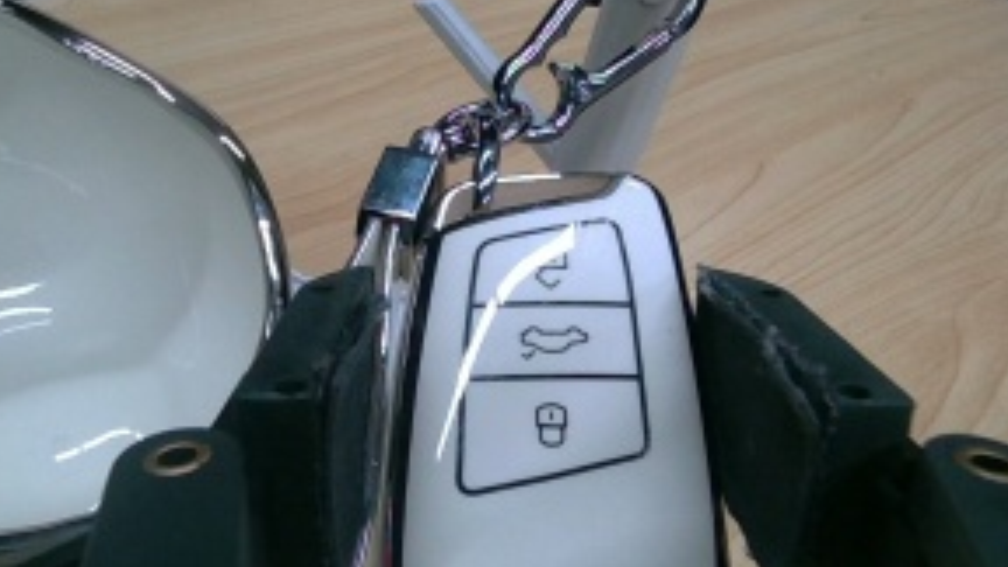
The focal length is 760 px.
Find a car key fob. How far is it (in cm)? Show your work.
Position in the image: (558, 533)
Opposite edges: (395, 413), (700, 422)
Size in the image = √((700 - 395)² + (422 - 413)²) = 305 px
Physical size ≈ 3.6 cm
Distance from the camera = focal length · physical size / size in the image = 760 · 3.6 / 305 = 9.0 cm
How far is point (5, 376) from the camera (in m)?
0.196
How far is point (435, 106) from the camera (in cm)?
32.8
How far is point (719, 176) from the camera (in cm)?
32.1
